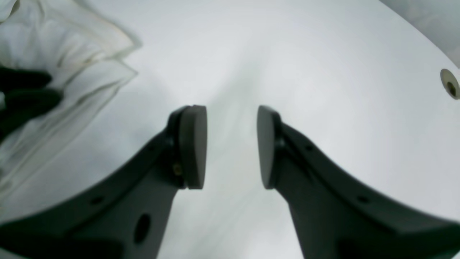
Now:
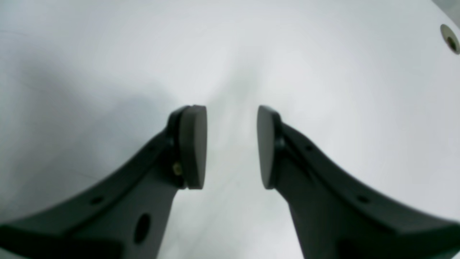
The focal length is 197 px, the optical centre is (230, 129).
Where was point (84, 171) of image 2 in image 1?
hidden
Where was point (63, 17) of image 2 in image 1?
[70, 47]
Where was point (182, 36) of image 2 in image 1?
[186, 70]
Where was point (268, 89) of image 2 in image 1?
hidden
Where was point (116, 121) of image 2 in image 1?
[113, 155]
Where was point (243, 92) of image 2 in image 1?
[242, 130]
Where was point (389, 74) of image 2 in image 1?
[386, 116]
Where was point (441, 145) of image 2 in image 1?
[435, 190]
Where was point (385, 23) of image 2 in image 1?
[384, 65]
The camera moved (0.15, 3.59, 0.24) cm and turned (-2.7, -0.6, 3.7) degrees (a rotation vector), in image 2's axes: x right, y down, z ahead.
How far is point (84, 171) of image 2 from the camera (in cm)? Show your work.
Match in image 1: hidden, so can't triangulate
Depth by eye ≈ 19.9 cm
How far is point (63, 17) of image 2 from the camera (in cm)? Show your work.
Match in image 1: (70, 47)
Lens distortion: small
Without the rotation = (70, 47) rotated by (2.7, 0.6, -3.7) degrees = (65, 47)
Parallax in y = 47 − 17 = 30 px
Pixels from centre = 47 − 129 = -82 px
Depth = (focal length × move down − pixels from centre × move ahead) ÷ parallax = (197 × 3.59 − (-82) × 0.24) ÷ 30 = (707.23 − (-19.68)) ÷ 30 = 726.91 ÷ 30 = 24.2 cm
